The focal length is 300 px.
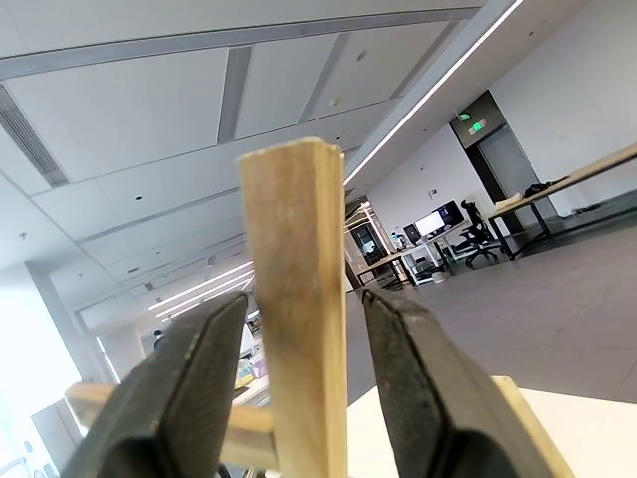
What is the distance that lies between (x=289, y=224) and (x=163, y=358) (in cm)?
5.0

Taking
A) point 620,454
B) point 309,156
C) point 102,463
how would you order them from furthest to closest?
point 620,454, point 309,156, point 102,463

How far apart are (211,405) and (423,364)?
0.049m

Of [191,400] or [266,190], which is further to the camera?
[266,190]

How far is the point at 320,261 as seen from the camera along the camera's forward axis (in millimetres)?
94

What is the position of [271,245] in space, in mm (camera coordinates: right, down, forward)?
(-14, -5, 97)

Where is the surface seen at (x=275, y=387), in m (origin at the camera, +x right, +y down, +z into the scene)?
(-0.014, 0.044, 0.106)

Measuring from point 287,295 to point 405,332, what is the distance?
0.043 meters

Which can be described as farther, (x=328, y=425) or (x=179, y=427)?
(x=328, y=425)

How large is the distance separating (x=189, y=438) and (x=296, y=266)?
0.052 m

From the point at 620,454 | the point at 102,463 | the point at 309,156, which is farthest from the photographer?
the point at 620,454

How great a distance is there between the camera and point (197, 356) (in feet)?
0.215

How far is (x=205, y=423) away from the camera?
0.068m

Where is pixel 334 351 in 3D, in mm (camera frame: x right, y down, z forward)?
(7, 29, 98)

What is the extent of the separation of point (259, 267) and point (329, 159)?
4.1 cm

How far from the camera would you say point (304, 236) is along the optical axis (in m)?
0.093

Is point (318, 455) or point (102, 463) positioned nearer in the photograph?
point (102, 463)

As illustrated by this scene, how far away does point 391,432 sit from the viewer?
0.242 ft

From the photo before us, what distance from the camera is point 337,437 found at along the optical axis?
110mm

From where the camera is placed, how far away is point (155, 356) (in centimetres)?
6.5

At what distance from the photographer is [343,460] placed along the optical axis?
0.377 ft

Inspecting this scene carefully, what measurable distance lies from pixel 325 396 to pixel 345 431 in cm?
2.8

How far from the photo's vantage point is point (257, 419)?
0.121 metres
